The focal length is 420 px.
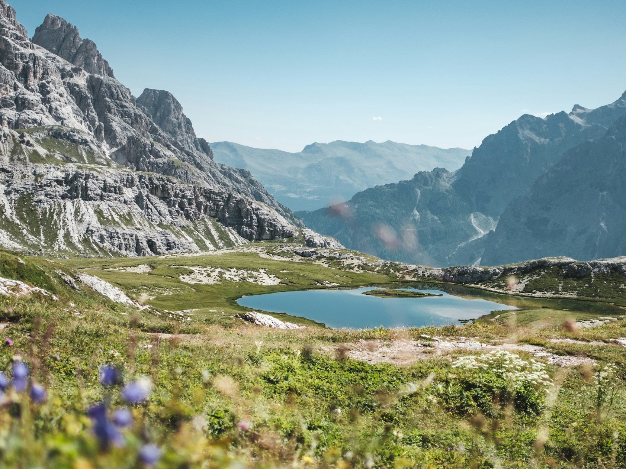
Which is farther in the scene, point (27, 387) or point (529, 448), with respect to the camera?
point (529, 448)

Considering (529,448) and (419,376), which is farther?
(419,376)

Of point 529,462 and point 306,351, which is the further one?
point 306,351

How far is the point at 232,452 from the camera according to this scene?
19.6 feet

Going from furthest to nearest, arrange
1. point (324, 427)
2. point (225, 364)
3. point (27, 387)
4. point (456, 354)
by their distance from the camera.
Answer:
1. point (456, 354)
2. point (225, 364)
3. point (324, 427)
4. point (27, 387)

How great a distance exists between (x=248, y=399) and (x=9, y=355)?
6.26 metres

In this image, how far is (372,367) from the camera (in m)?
15.9

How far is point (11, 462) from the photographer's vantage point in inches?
83.4

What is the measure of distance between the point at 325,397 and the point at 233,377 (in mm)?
2820

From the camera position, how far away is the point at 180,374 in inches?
437

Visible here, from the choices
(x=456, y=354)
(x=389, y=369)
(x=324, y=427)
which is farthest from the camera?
(x=456, y=354)

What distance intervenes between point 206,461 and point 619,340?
29896 millimetres

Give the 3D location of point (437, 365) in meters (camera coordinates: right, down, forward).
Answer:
(4.86, 5.24, 16.82)

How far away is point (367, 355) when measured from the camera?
19158mm

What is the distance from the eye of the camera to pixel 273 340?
2082cm

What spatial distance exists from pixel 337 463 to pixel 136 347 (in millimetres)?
10753

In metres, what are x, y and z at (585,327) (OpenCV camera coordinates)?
(21.73, 7.63, 35.39)

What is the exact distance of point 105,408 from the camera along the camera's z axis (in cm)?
217

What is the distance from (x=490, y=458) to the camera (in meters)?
9.30

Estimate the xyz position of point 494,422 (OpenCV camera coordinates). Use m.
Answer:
(5.12, 5.43, 12.28)

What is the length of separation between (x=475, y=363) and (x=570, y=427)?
4.84 meters

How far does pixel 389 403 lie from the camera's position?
1264cm

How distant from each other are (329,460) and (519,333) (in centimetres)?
2551
